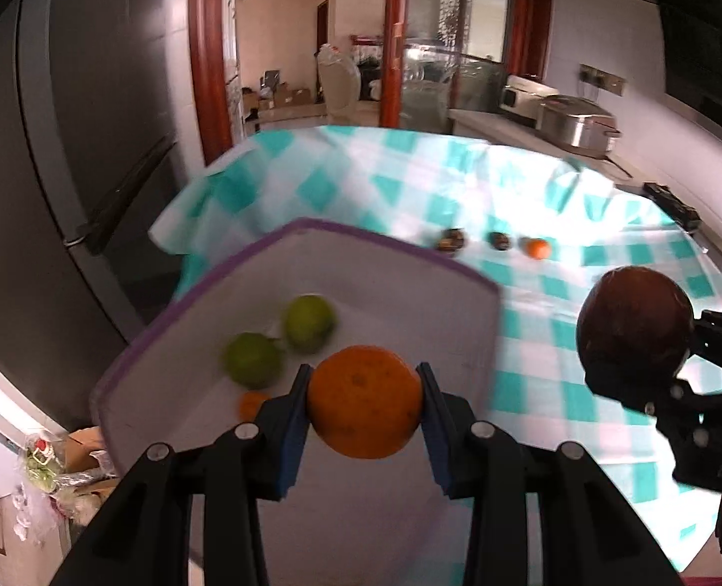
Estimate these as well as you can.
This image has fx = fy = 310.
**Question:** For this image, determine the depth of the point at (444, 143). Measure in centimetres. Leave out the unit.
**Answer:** 49.3

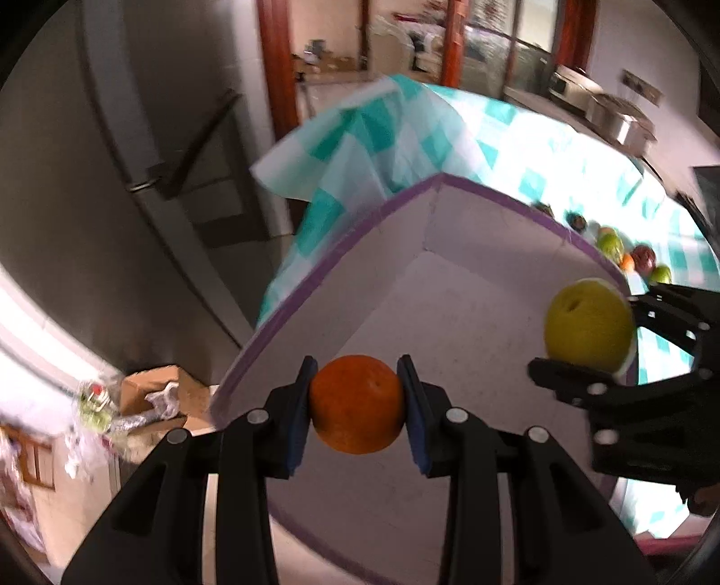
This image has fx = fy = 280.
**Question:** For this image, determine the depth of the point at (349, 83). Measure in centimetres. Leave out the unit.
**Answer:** 311.2

